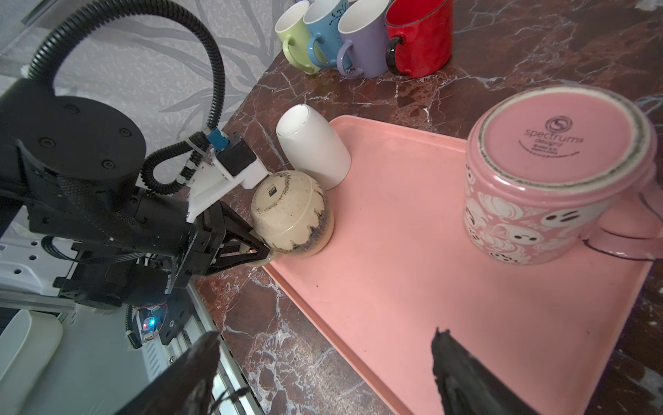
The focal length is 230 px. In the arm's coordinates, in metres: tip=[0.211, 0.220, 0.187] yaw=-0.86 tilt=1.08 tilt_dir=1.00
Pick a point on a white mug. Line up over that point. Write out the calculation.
White mug: pixel (312, 151)
Where the gripper would land: (408, 354)
Error right in the image ≈ -0.071 m
Error up in the image ≈ 0.214 m
Image right, in the arm's axes = (cos(yaw), sin(yaw)) = (cos(-0.86), sin(-0.86)) = (0.652, -0.758)
Image up, in the arm's axes = (-sin(yaw), cos(yaw)) = (0.758, 0.652)
Move = error right · image right + error up · image up = -0.071 · (0.652, -0.758) + 0.214 · (0.758, 0.652) = (0.116, 0.193) m
Goal = tip + move = (0.211, 0.220) + (0.116, 0.193) = (0.327, 0.413) m
Distance to move = √(0.116² + 0.193²) = 0.225 m
Lined up before the move (within 0.02 m)? 0.225 ≥ 0.02, so no
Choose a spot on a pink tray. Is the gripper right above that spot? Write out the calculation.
Pink tray: pixel (377, 287)
Where the gripper would land: (408, 354)
Error right in the image ≈ -0.024 m
Error up in the image ≈ 0.061 m
Image right, in the arm's axes = (cos(yaw), sin(yaw)) = (cos(-0.86), sin(-0.86)) = (0.652, -0.758)
Image up, in the arm's axes = (-sin(yaw), cos(yaw)) = (0.758, 0.652)
Move = error right · image right + error up · image up = -0.024 · (0.652, -0.758) + 0.061 · (0.758, 0.652) = (0.031, 0.058) m
Goal = tip + move = (0.211, 0.220) + (0.031, 0.058) = (0.242, 0.278) m
Distance to move = √(0.031² + 0.058²) = 0.066 m
Lined up (within 0.02 m)? 0.066 ≥ 0.02, so no
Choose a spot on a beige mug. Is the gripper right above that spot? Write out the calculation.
Beige mug: pixel (290, 211)
Where the gripper would land: (408, 354)
Error right in the image ≈ -0.094 m
Error up in the image ≈ 0.132 m
Image right, in the arm's axes = (cos(yaw), sin(yaw)) = (cos(-0.86), sin(-0.86)) = (0.652, -0.758)
Image up, in the arm's axes = (-sin(yaw), cos(yaw)) = (0.758, 0.652)
Move = error right · image right + error up · image up = -0.094 · (0.652, -0.758) + 0.132 · (0.758, 0.652) = (0.039, 0.157) m
Goal = tip + move = (0.211, 0.220) + (0.039, 0.157) = (0.250, 0.377) m
Distance to move = √(0.039² + 0.157²) = 0.162 m
Lined up (within 0.02 m)? 0.162 ≥ 0.02, so no
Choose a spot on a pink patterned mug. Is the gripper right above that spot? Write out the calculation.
Pink patterned mug: pixel (537, 201)
Where the gripper would land: (408, 354)
Error right in the image ≈ 0.106 m
Error up in the image ≈ 0.067 m
Image right, in the arm's axes = (cos(yaw), sin(yaw)) = (cos(-0.86), sin(-0.86)) = (0.652, -0.758)
Image up, in the arm's axes = (-sin(yaw), cos(yaw)) = (0.758, 0.652)
Move = error right · image right + error up · image up = 0.106 · (0.652, -0.758) + 0.067 · (0.758, 0.652) = (0.120, -0.037) m
Goal = tip + move = (0.211, 0.220) + (0.120, -0.037) = (0.331, 0.183) m
Distance to move = √(0.120² + (-0.037)²) = 0.126 m
Lined up (within 0.02 m)? 0.126 ≥ 0.02, so no
